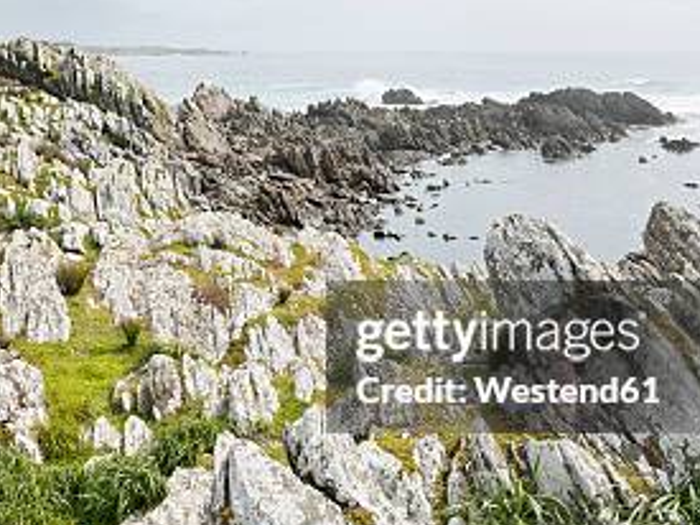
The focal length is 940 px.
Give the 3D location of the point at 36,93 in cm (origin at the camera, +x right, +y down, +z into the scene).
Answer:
(-1710, -934, 4962)

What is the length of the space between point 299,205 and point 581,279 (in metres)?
39.3

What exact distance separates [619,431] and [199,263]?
42.3 feet

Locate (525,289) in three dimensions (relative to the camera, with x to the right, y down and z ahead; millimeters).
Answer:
(4043, 631, 23228)

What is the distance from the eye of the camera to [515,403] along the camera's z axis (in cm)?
1914

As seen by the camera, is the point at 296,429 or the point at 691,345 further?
the point at 691,345

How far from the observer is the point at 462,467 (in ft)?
48.0

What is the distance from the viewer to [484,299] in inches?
1068

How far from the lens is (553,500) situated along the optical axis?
43.3 feet

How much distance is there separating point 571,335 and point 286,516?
1217 centimetres

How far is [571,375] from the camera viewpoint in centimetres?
1958

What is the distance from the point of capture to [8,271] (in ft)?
75.2

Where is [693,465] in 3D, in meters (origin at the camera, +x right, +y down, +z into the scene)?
(5.45, 3.28, 16.39)

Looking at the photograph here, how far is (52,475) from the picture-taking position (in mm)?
14414

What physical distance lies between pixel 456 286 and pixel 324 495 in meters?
17.2

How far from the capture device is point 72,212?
33075 millimetres

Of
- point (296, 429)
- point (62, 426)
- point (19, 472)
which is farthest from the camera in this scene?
point (62, 426)

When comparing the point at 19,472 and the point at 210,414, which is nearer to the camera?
the point at 19,472

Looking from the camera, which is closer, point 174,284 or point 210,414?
point 210,414

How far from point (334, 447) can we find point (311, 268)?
1715cm

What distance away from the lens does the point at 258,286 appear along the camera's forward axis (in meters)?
26.2

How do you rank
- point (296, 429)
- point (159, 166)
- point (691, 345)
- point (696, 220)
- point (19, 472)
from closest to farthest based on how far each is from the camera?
point (296, 429)
point (19, 472)
point (691, 345)
point (696, 220)
point (159, 166)

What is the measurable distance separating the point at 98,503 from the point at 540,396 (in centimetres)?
958
